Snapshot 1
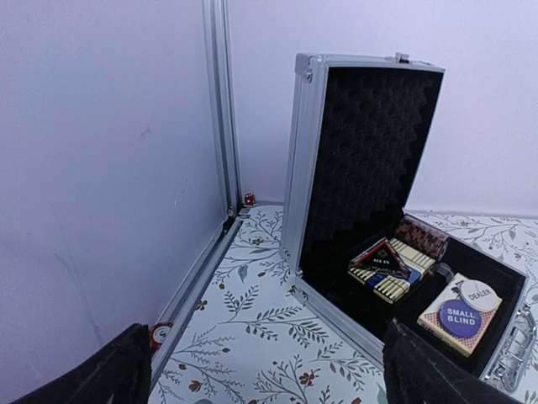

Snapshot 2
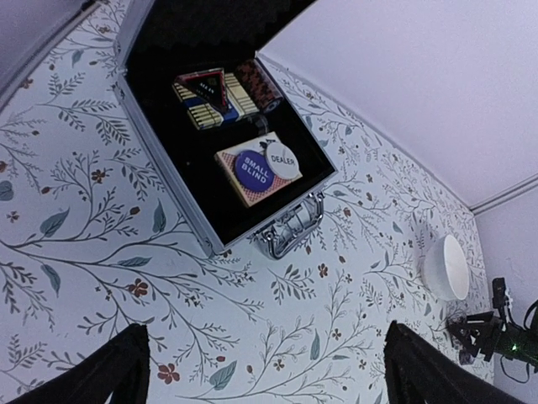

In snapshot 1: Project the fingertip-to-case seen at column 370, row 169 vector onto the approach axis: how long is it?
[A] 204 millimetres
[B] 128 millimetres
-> A
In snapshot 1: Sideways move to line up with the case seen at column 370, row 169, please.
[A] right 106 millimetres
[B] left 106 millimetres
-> A
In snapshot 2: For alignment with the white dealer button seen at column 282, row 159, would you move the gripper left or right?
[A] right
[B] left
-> A
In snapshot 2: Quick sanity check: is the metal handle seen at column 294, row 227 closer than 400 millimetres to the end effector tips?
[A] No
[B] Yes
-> B
